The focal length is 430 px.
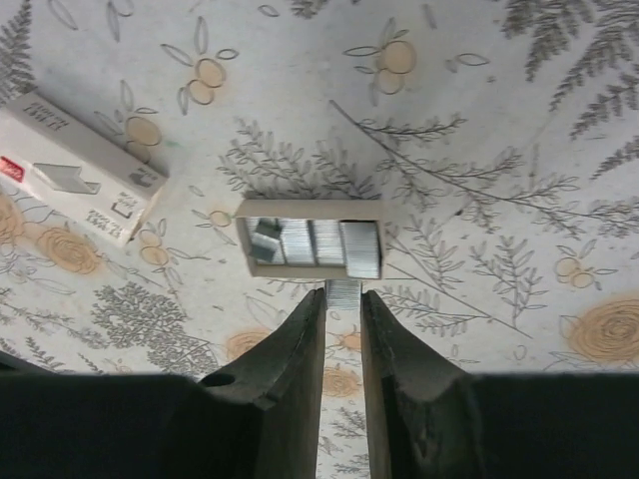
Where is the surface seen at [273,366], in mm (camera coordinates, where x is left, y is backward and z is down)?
(9, -81, 24)

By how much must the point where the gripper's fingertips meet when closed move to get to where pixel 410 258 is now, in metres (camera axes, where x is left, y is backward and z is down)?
(-0.029, -0.027, -0.012)

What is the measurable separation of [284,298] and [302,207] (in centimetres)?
5.7

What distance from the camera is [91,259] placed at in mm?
209

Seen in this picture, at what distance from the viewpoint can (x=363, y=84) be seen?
0.137 metres

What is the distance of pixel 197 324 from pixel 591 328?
0.188 meters

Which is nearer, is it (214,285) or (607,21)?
(607,21)

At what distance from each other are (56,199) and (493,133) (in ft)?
0.521

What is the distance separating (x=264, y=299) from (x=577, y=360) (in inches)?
5.98

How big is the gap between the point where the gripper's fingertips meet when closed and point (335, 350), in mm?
80

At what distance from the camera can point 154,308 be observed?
0.223m

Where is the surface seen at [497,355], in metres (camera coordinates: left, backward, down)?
(-0.086, -0.203, 0.056)

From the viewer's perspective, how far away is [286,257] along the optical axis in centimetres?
17.6

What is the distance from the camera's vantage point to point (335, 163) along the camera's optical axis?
0.512 feet

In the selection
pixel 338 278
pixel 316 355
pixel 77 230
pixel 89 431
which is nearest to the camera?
pixel 89 431

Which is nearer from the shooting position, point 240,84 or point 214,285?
point 240,84

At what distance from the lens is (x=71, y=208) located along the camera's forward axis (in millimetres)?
167

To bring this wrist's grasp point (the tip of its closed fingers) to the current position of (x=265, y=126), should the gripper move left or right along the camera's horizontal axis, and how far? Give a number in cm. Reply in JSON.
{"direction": "left", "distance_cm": 2.7}

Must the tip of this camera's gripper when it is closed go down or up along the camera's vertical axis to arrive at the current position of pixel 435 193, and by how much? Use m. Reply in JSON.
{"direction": "up", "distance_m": 0.037}

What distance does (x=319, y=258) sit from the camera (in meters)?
0.173

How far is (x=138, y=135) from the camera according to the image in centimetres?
16.3

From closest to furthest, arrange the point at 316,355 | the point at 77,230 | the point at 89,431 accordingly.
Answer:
the point at 89,431
the point at 316,355
the point at 77,230

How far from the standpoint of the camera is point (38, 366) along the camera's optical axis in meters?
0.276

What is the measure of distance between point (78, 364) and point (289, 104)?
21.8cm

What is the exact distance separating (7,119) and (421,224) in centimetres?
14.8

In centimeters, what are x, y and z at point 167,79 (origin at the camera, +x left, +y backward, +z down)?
(5.1, -14.8, -5.4)

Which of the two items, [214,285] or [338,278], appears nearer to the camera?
[338,278]
